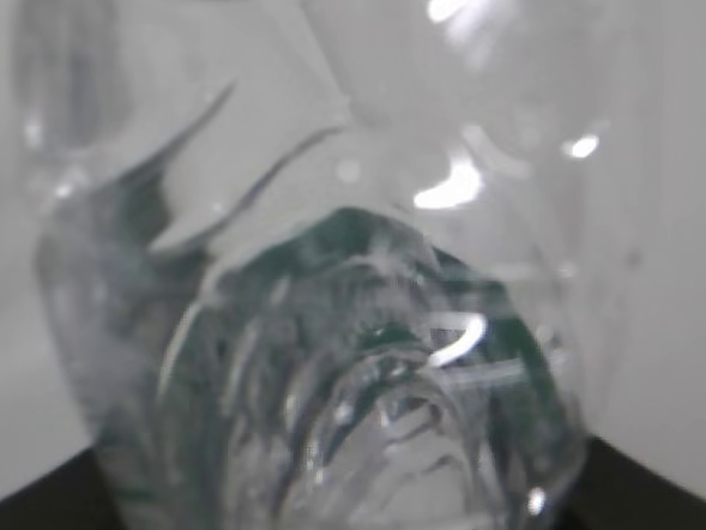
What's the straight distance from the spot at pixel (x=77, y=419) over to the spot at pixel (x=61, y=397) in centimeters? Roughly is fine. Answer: Somewhere around 1 centimeter.
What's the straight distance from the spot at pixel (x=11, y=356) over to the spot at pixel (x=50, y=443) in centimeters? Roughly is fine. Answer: Somewhere around 3 centimeters.
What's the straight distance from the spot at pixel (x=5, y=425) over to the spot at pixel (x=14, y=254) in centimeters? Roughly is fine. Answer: Somewhere around 6 centimeters.
